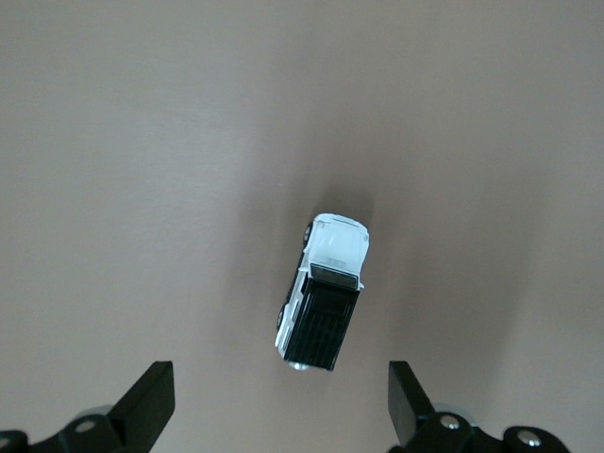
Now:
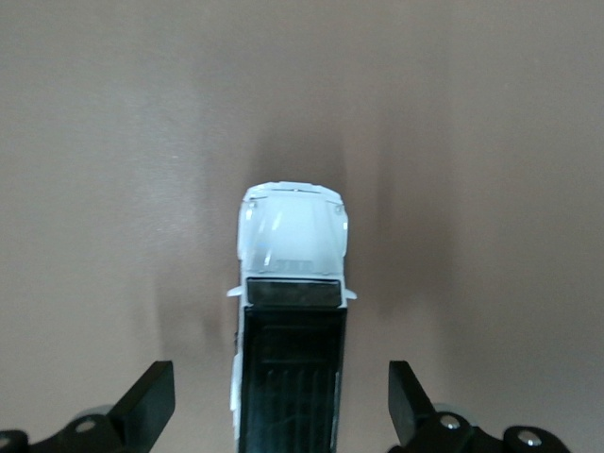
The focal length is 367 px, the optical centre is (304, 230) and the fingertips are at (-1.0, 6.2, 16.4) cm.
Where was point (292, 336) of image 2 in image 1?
[330, 298]
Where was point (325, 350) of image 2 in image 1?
[343, 310]
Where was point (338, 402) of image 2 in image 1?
[343, 338]
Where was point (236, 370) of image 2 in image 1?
[290, 311]
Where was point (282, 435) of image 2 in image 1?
[311, 348]
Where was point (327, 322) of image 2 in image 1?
[348, 296]
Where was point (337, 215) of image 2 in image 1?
[364, 241]
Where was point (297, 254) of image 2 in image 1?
[339, 257]
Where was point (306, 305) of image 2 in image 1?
[339, 284]
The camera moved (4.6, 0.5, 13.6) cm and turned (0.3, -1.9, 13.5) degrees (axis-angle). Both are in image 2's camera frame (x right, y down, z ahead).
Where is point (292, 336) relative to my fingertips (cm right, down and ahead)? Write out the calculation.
In image 1: (330, 298)
Lens distortion: small
With the camera's turn undone = (330, 298) rotated by (-0.3, 1.9, -13.5) degrees = (358, 291)
Parallax in x = 358 − 292 = 66 px
Pixels from centre = 358 − 304 = 54 px
Depth = (focal length × move right − pixels from centre × move ahead) / parallax = (367 × 4.6 − 54 × 13.6) / 66 = (1688.2 − 734.4) / 66 = 953.8 / 66 = 14.5 cm
Right of the camera = (x − centre x) × depth / focal length = (292 − 304) × 14.5 / 367 = -0.5 cm
Down from the camera = (y − centre y) × depth / focal length = (336 − 230) × 14.5 / 367 = 4.2 cm
From the fingertips = (right, down, depth) − fingertips = (-0.5, 4.2, 14.5) − (-1.0, 6.2, 16.4) = (0.5, -2.0, -1.9) cm
Is that point where the fingertips would close? no
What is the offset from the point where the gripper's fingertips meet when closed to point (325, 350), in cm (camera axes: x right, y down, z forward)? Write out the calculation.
In image 1: (343, 310)
Lens distortion: small
With the camera's turn undone = (343, 310) rotated by (-0.3, 1.9, -13.5) degrees = (373, 300)
Parallax in y = 300 − 350 = -50 px
Pixels from centre = 300 − 230 = 70 px
Depth = (focal length × move down − pixels from centre × move ahead) / parallax = (367 × 0.5 − 70 × 13.6) / (-50) = (183.5 − 952) / (-50) = -768.5 / (-50) = 15.4 cm
Right of the camera = (x − centre x) × depth / focal length = (325 − 304) × 15.4 / 367 = 0.9 cm
Down from the camera = (y − centre y) × depth / focal length = (350 − 230) × 15.4 / 367 = 5.0 cm
From the fingertips = (right, down, depth) − fingertips = (0.9, 5.0, 15.4) − (-1.0, 6.2, 16.4) = (1.9, -1.2, -1.0) cm
Is that point where the fingertips would close? maybe
